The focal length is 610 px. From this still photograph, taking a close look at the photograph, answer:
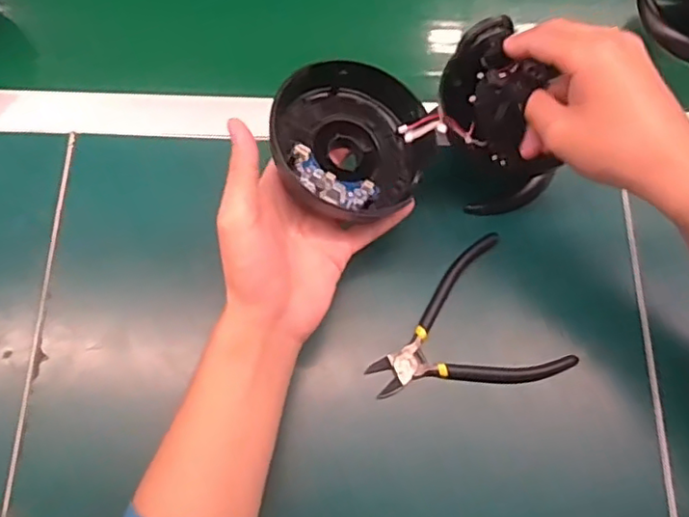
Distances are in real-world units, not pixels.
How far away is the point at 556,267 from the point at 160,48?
0.638 m

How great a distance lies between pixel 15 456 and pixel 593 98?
45.0 centimetres

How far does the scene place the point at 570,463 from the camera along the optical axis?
1.484ft

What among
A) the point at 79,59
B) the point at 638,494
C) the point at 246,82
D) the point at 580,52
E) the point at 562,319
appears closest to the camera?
the point at 580,52

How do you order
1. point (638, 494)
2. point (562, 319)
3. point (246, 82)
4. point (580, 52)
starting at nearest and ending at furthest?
point (580, 52), point (638, 494), point (562, 319), point (246, 82)

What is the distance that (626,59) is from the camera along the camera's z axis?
0.351 meters

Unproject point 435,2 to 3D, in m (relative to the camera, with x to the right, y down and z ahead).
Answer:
(0.137, -0.388, 0.932)

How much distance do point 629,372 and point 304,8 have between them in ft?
2.217

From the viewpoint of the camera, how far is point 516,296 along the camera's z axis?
19.47 inches

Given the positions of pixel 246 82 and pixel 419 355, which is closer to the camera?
pixel 419 355

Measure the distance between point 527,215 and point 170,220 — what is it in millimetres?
294

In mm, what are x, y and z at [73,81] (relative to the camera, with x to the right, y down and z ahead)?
(-360, -235, 816)

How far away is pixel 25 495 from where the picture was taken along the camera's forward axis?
0.430 metres

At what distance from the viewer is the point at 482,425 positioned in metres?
0.472

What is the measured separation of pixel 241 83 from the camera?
3.037 ft

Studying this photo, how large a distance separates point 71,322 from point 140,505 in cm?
16.9

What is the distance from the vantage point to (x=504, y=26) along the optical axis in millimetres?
458

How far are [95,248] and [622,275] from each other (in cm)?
41.9

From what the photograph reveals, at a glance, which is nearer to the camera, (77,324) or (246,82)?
(77,324)

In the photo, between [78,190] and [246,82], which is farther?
[246,82]

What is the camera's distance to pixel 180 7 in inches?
33.10

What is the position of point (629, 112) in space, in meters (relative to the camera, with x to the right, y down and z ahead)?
(0.162, -0.083, 0.349)

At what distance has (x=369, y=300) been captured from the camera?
19.48 inches
